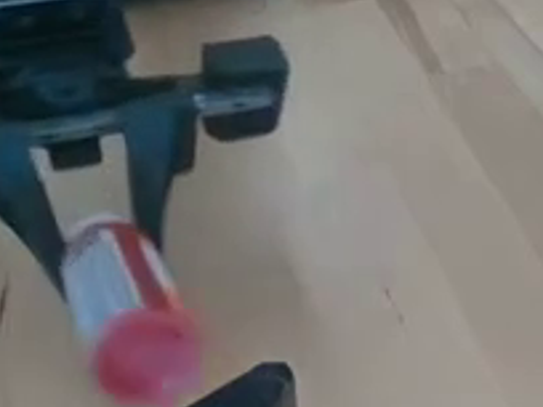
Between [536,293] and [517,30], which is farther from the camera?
[517,30]

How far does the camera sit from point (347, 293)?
1.274ft

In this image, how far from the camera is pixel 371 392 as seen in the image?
0.343 m

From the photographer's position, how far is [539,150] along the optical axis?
0.457 metres

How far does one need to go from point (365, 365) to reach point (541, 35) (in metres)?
0.297

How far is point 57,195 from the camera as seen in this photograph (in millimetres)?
459

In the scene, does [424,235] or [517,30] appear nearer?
[424,235]

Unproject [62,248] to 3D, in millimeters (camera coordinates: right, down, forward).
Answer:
(-76, 18, 344)

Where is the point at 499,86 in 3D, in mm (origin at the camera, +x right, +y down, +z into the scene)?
(137, -71, 510)

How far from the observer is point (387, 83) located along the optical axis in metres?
0.521

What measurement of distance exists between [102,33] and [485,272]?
0.630ft

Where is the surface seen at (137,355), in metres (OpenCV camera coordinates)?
(-0.038, 0.045, 0.264)

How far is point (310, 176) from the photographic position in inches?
18.04

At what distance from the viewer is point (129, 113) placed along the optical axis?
36.0 centimetres

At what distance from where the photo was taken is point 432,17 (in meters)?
0.581

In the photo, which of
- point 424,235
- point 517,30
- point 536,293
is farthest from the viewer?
point 517,30

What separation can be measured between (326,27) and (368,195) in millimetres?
180

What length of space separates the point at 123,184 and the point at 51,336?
10.0cm

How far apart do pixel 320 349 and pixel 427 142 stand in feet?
0.516

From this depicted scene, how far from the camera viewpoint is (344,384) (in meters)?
0.349

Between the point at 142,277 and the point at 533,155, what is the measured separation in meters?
0.252

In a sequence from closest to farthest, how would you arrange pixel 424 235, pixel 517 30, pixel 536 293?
pixel 536 293, pixel 424 235, pixel 517 30
